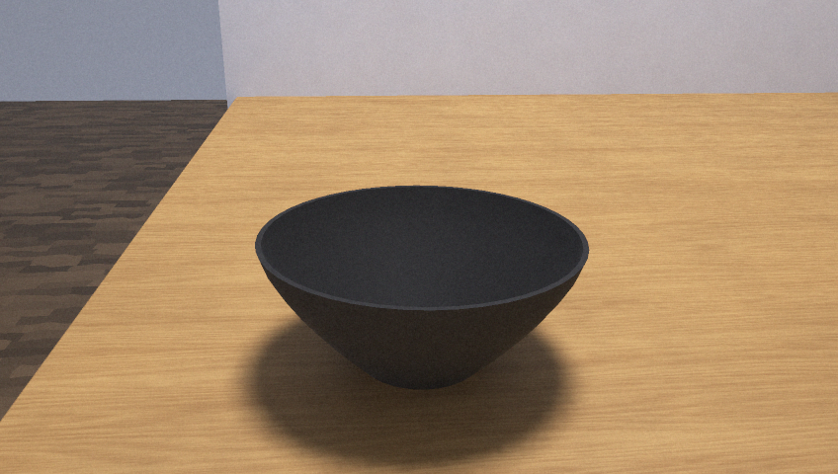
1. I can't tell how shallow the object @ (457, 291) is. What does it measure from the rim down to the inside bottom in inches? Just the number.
2.0
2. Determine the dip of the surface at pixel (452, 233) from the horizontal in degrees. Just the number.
57
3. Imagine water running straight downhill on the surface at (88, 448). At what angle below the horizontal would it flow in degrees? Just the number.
0
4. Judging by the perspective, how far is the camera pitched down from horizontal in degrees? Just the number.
22
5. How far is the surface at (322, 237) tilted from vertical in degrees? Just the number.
31
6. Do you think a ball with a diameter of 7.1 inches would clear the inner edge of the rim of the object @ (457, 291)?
Nope.
